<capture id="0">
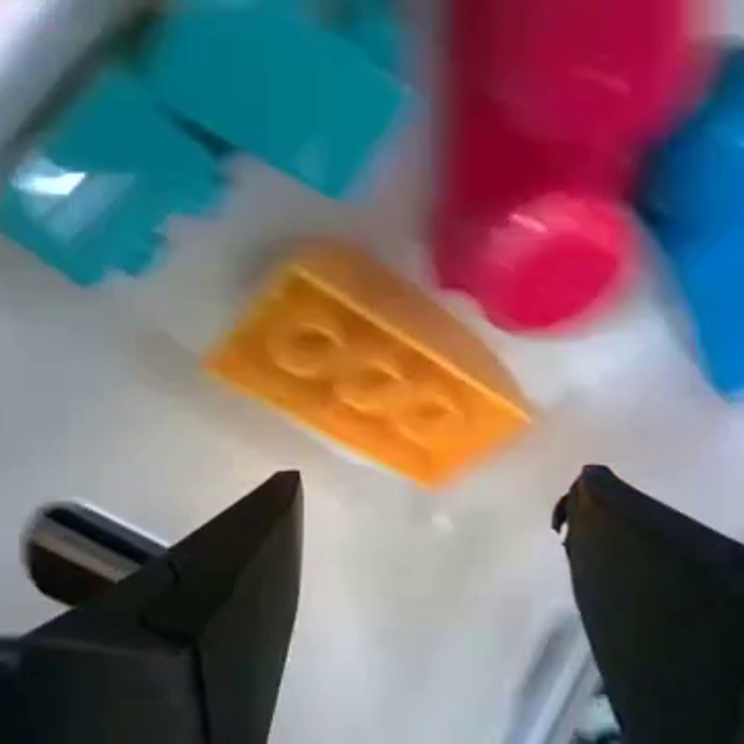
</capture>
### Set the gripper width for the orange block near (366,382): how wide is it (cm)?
3.6 centimeters

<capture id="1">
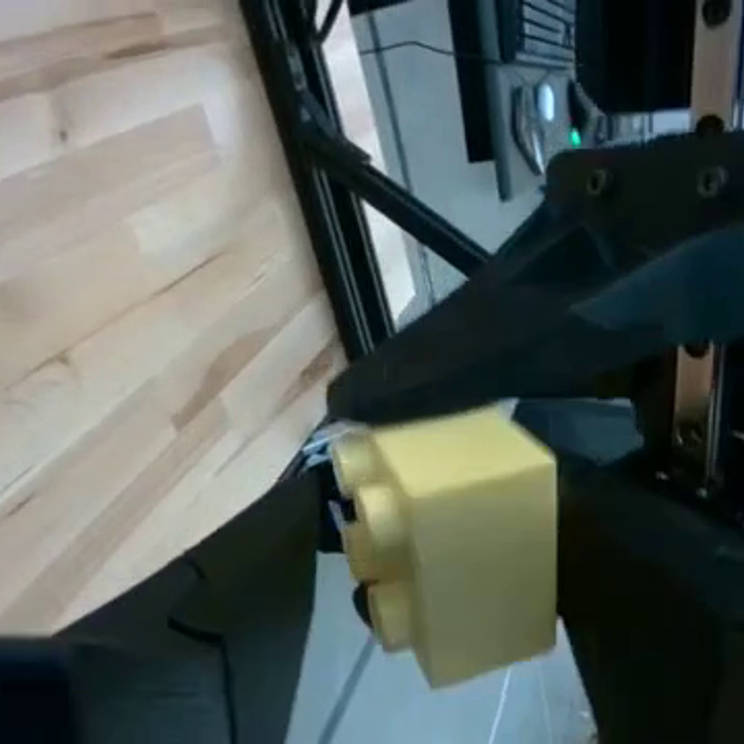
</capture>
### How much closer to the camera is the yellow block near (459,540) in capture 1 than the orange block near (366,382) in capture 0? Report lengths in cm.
5.2 centimeters

